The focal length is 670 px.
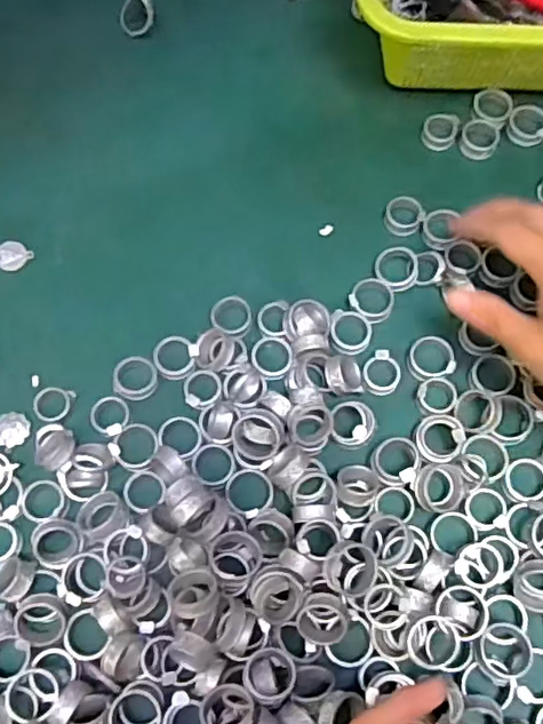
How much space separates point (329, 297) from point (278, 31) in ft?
0.698

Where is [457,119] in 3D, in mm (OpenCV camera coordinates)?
(124, -158, 457)

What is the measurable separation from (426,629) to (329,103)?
351 millimetres

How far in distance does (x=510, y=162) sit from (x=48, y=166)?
0.999 ft

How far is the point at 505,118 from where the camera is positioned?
462 mm

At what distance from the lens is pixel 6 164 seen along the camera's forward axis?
0.462 m

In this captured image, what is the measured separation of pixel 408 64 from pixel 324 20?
0.085 meters

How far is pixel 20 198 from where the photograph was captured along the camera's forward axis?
1.483 feet

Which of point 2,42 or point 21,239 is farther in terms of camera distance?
point 2,42

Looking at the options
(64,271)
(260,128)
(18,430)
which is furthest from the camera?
(260,128)

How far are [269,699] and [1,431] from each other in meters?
0.211

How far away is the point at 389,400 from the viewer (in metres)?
0.397

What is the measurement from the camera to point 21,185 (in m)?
0.455

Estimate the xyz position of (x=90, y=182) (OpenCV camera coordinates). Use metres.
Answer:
(-0.117, -0.115, 0.453)

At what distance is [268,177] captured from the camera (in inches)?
17.83

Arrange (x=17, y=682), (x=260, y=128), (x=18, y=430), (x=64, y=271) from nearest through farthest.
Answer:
1. (x=17, y=682)
2. (x=18, y=430)
3. (x=64, y=271)
4. (x=260, y=128)

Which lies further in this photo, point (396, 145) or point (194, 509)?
point (396, 145)

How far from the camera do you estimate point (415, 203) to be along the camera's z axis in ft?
1.413

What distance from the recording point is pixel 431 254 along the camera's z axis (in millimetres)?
419

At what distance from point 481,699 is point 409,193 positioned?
30.6 centimetres

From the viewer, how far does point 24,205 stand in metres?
0.450

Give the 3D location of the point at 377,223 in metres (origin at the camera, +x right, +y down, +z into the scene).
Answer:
(0.069, -0.087, 0.438)

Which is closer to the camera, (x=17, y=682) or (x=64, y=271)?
(x=17, y=682)
